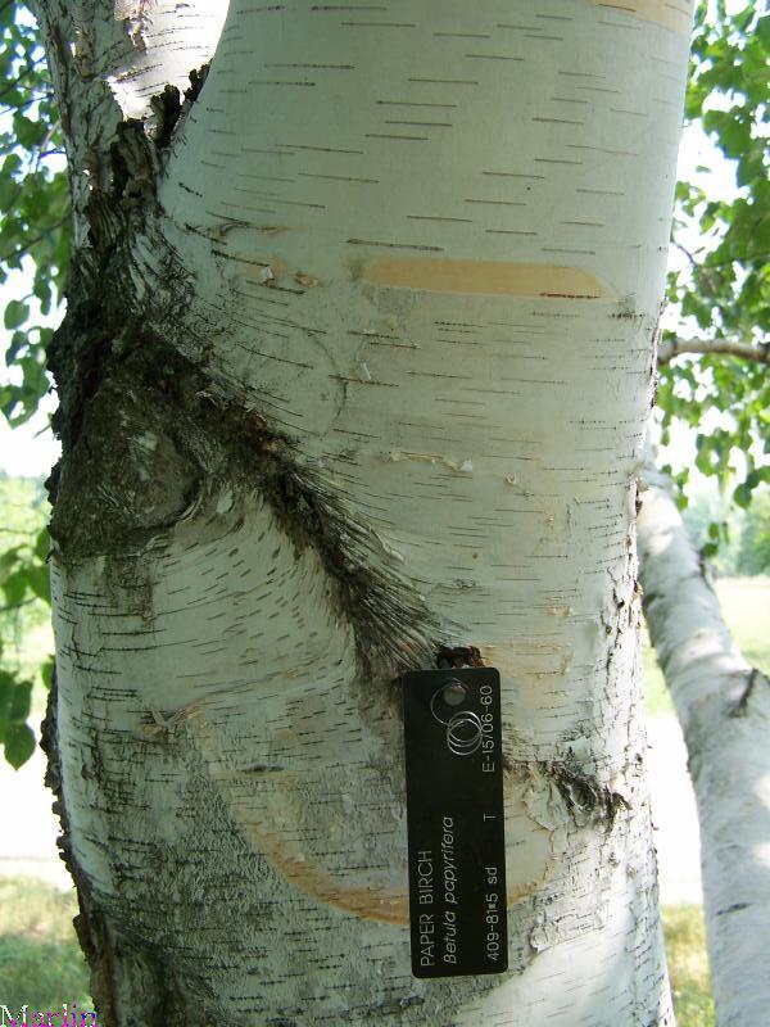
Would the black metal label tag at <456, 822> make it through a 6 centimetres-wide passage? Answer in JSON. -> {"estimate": true}
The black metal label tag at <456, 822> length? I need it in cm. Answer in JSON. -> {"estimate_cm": 9.9}
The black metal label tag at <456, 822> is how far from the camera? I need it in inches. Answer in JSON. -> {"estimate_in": 17.7}
